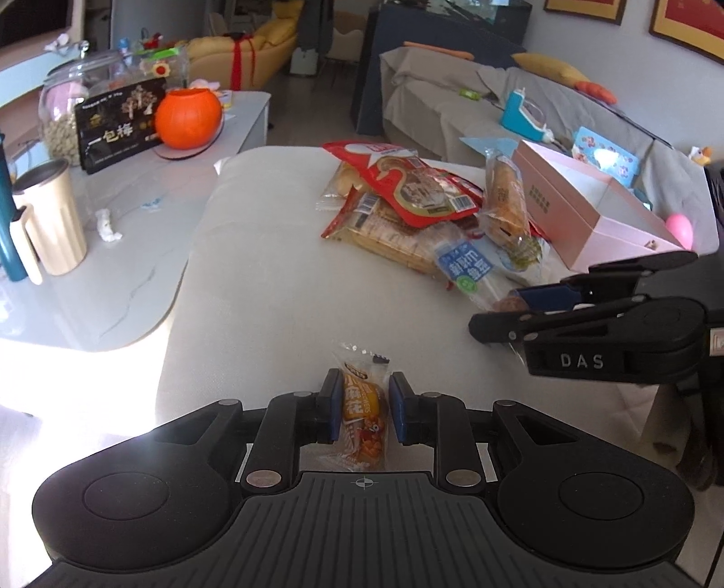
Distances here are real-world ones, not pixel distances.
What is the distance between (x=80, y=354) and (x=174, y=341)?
213 mm

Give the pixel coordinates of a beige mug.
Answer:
[49,222]

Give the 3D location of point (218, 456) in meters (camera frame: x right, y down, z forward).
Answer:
(-0.034, 0.037, 0.068)

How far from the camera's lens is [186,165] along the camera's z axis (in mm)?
559

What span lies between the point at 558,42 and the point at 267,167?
6.959 ft

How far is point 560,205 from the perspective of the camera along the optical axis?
305 millimetres

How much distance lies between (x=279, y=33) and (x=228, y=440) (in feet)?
7.00

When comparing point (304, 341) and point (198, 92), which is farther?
point (198, 92)

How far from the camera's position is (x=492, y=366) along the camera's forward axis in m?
0.19

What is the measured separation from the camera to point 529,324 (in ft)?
0.50

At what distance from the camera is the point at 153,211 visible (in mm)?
443

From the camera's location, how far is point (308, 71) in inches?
133.50

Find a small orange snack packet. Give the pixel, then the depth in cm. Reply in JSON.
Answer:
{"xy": [364, 409], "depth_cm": 13.1}

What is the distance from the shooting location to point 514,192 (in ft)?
0.87

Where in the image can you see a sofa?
(497, 104)

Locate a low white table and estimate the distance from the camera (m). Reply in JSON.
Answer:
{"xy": [118, 253], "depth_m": 0.367}

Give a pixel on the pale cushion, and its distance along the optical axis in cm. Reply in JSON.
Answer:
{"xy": [254, 281], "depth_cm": 21.2}

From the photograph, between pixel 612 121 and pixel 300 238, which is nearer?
pixel 300 238

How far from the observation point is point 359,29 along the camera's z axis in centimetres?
226.3

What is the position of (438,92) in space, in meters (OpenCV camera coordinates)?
(0.356, -0.977, 1.364)

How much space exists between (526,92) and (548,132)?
627mm

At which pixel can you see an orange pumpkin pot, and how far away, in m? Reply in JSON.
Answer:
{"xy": [188, 118], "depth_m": 0.546}

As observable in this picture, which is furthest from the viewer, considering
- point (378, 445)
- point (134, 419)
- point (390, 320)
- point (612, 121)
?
point (612, 121)
